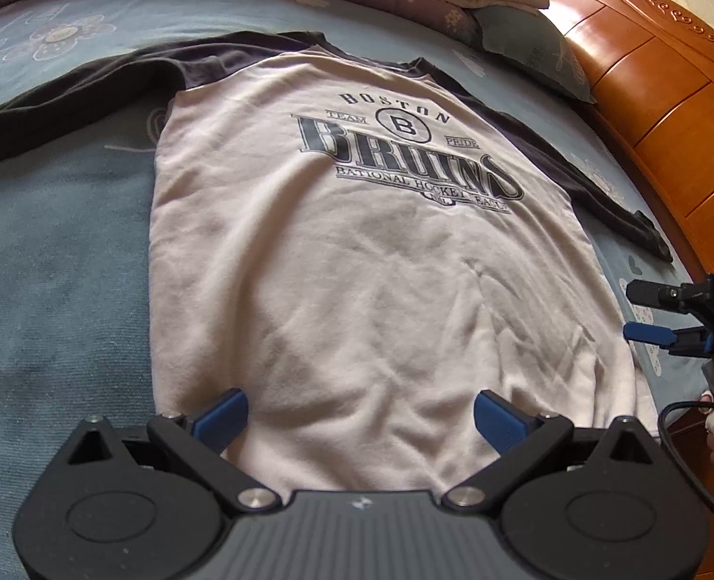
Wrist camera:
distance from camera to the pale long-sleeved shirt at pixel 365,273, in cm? 21.1 cm
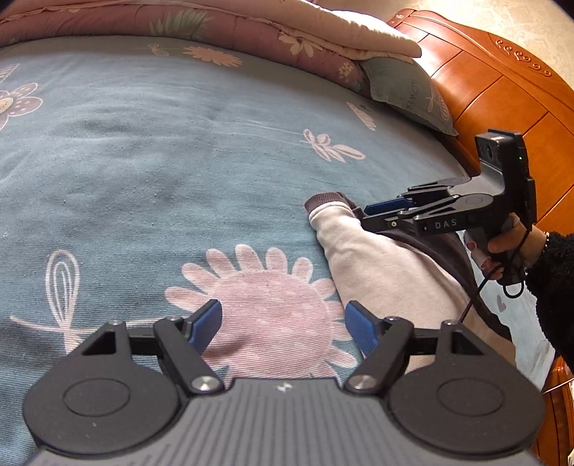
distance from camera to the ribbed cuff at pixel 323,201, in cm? 25.8 cm
